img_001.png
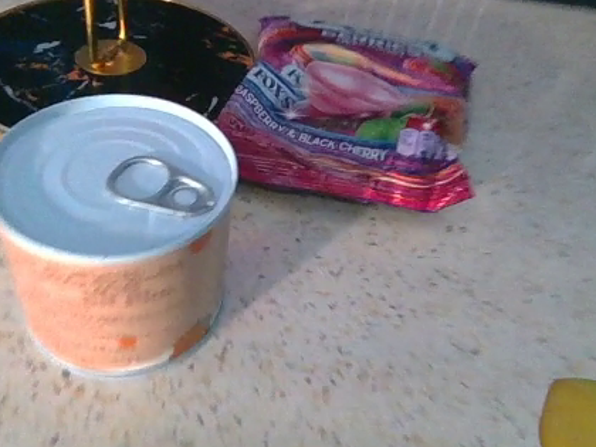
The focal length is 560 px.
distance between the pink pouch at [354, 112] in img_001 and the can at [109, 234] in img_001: 6 inches
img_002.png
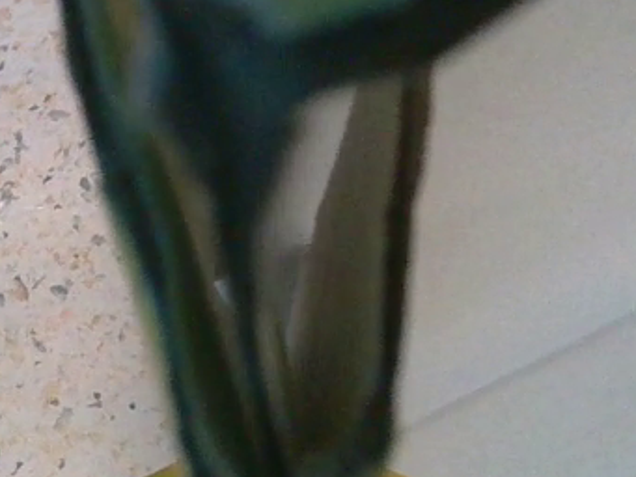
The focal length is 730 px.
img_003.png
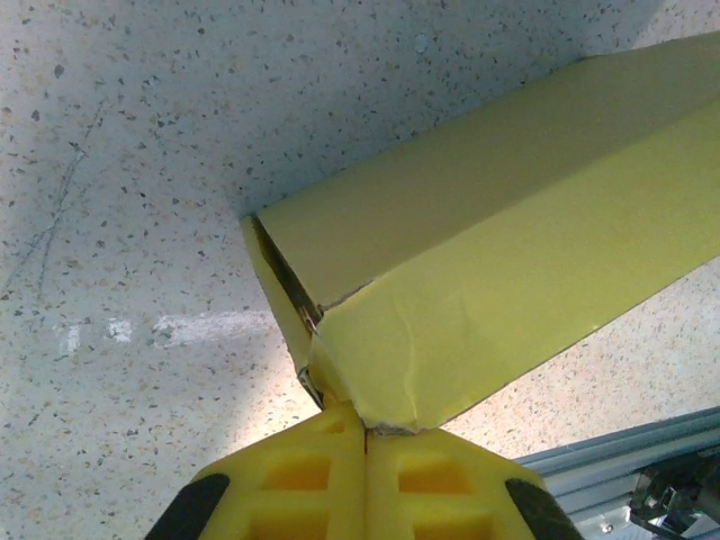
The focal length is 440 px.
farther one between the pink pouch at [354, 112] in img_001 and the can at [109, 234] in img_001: The pink pouch
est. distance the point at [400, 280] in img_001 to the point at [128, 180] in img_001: 5 inches
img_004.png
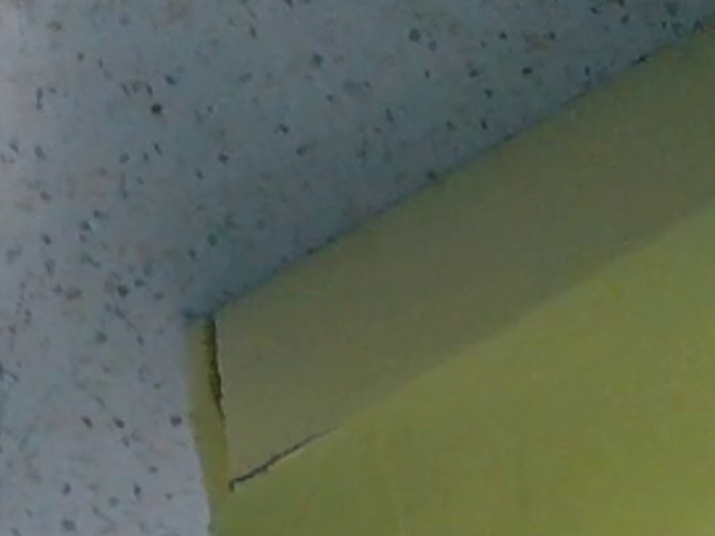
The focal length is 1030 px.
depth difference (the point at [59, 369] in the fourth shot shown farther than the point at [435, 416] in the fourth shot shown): 5 inches
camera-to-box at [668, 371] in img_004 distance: 4 inches
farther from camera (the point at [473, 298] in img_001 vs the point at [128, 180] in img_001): The point at [473, 298] in img_001
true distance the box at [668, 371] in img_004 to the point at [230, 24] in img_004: 6 inches
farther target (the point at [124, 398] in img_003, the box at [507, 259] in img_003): The point at [124, 398] in img_003
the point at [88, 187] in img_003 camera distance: 7 inches
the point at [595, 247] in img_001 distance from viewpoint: 11 inches
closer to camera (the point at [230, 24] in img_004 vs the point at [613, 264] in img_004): The point at [613, 264] in img_004
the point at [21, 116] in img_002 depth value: 7 inches
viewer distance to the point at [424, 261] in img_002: 6 inches
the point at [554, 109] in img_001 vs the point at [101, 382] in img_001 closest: The point at [101, 382] in img_001
